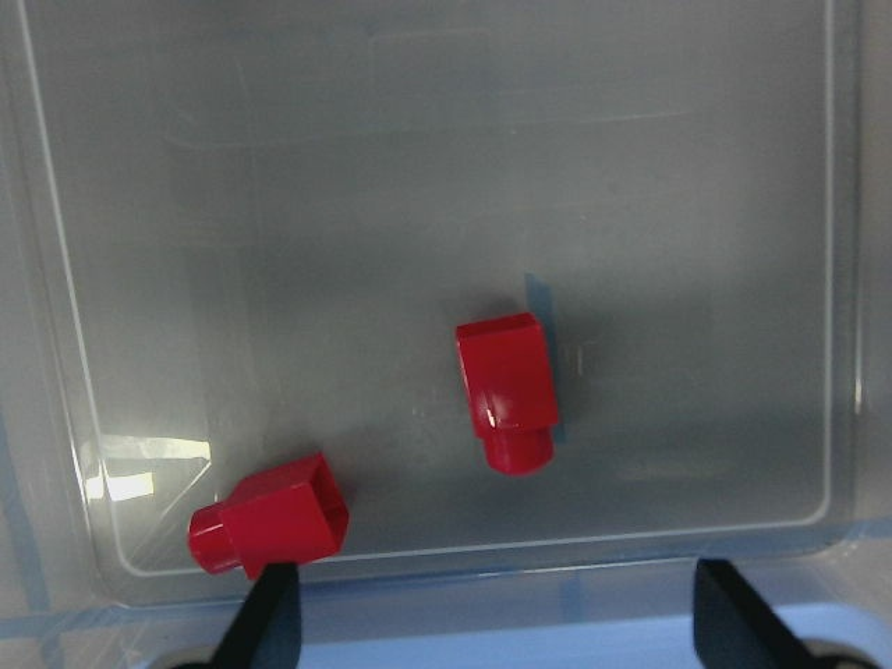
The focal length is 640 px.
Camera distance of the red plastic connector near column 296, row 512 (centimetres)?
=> 23.8 cm
